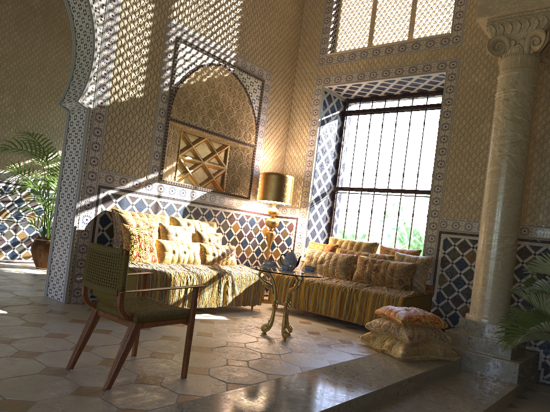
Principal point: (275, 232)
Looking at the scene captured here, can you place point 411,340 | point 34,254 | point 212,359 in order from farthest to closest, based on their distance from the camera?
point 34,254 > point 411,340 > point 212,359

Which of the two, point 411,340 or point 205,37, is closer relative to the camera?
point 411,340

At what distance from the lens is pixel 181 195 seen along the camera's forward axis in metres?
9.07

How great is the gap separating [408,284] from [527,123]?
323 cm

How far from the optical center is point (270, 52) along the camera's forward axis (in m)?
10.6

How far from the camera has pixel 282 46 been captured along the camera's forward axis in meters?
10.9

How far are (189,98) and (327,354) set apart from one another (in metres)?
5.46

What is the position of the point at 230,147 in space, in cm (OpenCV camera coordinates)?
(-97, -184, 1029)

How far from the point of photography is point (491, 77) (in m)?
8.53

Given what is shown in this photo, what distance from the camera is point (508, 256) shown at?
7357 mm

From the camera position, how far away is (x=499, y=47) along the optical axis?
7588 mm

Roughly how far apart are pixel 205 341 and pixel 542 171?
612 cm

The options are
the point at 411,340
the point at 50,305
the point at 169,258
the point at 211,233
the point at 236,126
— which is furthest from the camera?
the point at 236,126

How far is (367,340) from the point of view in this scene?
7.10m

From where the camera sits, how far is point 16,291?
801 centimetres

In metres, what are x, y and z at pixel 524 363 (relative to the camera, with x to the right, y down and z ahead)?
(3.67, 1.93, 6.99)

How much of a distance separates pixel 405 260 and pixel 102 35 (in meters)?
6.42

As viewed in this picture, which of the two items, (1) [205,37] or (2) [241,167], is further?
(2) [241,167]

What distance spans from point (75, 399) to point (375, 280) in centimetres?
607

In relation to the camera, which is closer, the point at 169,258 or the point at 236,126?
the point at 169,258

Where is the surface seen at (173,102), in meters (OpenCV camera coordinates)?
(-1.86, -2.39, 8.71)

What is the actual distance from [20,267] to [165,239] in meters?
4.93

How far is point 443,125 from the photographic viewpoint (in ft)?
29.5
